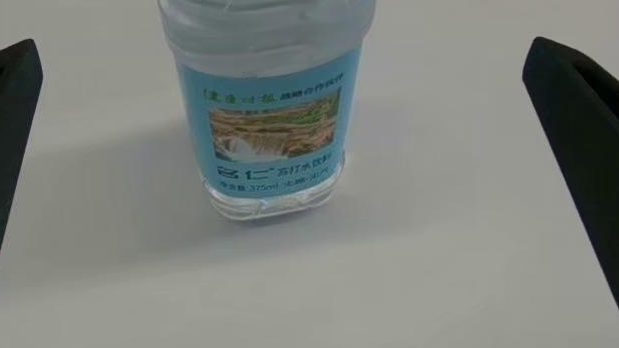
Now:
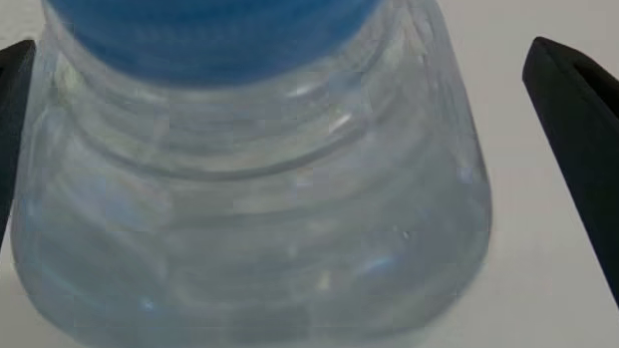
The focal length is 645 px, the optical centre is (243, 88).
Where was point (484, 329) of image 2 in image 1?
[408, 141]
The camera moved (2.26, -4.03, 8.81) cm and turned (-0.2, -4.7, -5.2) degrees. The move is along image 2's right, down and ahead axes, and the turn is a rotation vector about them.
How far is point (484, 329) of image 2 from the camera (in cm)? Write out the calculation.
Same point in image 1: (408, 141)
Lens distortion: small
Without the rotation = (408, 141) rotated by (0.2, 4.7, 5.2) degrees = (460, 158)
Shift in y = 158 - 329 = -171 px
Pixels from centre = 158 - 88 = 70 px
Depth = (focal length * move down - pixels from centre * move ahead) / shift = (645 * (-4.03) - 70 * 8.81) / (-171) = (-2599.35 - 616.7) / (-171) = -3216.05 / (-171) = 18.8 cm
